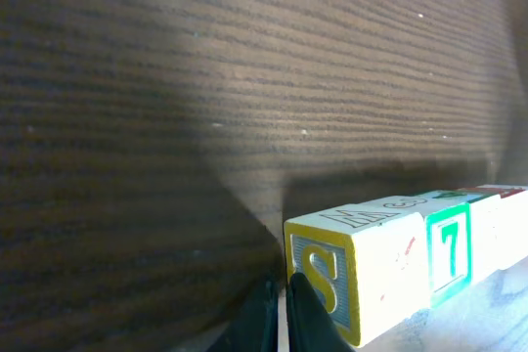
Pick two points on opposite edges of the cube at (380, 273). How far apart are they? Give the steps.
Actual span ≈ 3.4 cm
Edges: (308, 278), (426, 270)
Apparent span = √((426 - 308)² + (278 - 270)²) = 118 px
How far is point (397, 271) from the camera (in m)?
0.09
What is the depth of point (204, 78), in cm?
8.6
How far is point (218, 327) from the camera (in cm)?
8.9
